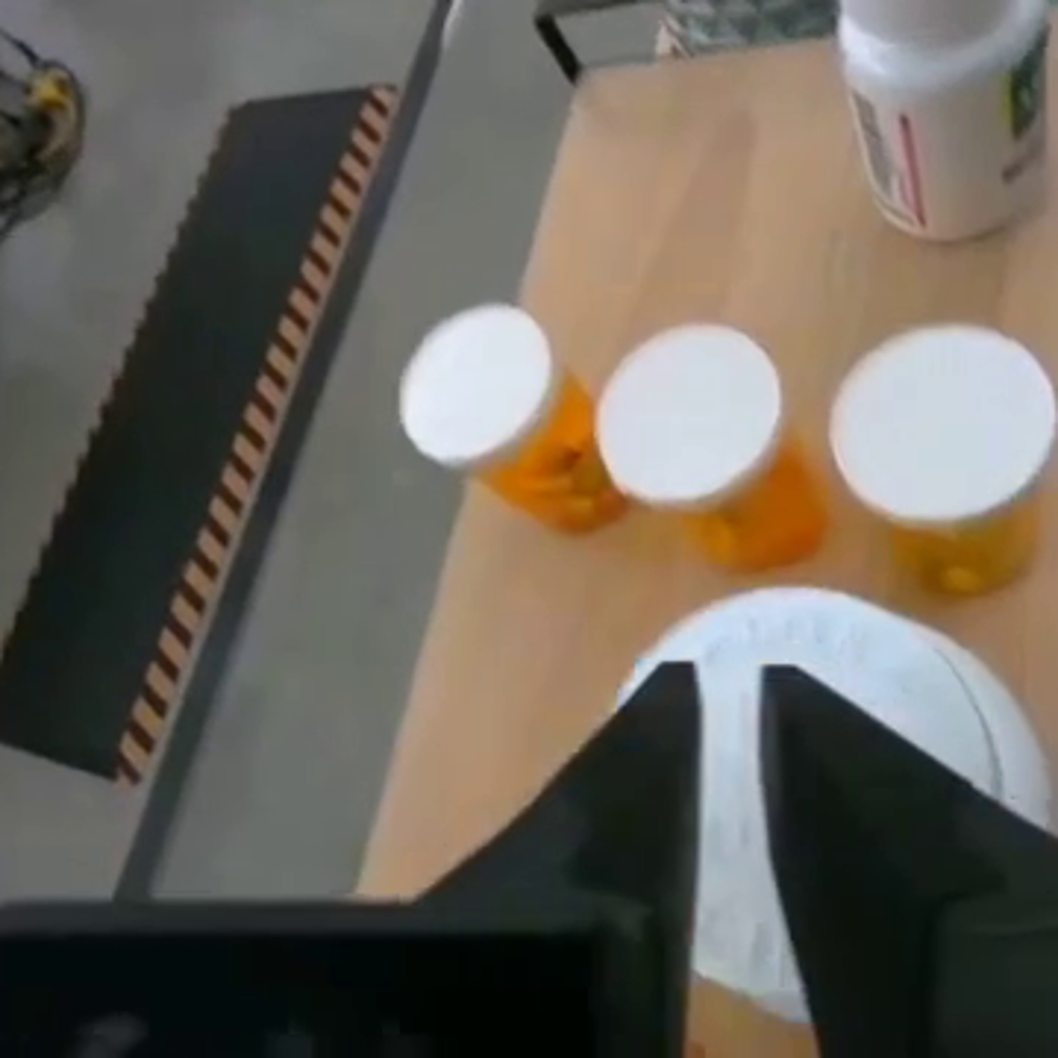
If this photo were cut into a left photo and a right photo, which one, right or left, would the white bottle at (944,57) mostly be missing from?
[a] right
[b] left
b
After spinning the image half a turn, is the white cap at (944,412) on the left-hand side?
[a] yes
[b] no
a
